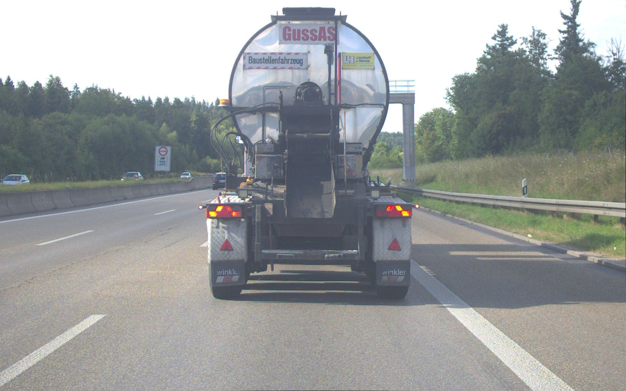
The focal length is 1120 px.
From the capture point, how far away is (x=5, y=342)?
10.2m

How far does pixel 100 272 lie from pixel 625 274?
817 centimetres

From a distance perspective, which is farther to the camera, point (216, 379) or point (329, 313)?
point (329, 313)

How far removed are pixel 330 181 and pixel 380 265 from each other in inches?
47.3

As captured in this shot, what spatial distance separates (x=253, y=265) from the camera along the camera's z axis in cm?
1308

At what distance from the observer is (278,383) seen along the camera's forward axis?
8181mm

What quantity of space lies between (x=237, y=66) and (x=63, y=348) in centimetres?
476

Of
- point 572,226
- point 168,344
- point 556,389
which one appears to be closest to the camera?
point 556,389

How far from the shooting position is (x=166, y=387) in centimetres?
801

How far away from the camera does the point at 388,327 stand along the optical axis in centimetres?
1112

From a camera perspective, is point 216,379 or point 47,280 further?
point 47,280

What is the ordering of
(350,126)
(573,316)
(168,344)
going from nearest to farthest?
(168,344), (573,316), (350,126)

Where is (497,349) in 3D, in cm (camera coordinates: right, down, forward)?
(165, 138, 984)

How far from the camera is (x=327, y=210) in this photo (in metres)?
12.9

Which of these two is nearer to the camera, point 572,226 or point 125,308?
point 125,308

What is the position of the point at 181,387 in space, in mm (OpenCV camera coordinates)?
(-917, 1383, 7934)

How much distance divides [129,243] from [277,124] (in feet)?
36.0

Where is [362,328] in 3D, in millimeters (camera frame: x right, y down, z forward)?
(513, 1358, 11164)

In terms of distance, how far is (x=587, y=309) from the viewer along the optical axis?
41.8 feet

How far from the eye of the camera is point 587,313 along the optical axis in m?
12.3

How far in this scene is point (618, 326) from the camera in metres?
11.3

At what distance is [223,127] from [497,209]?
26.7m

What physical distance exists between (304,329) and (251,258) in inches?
89.3
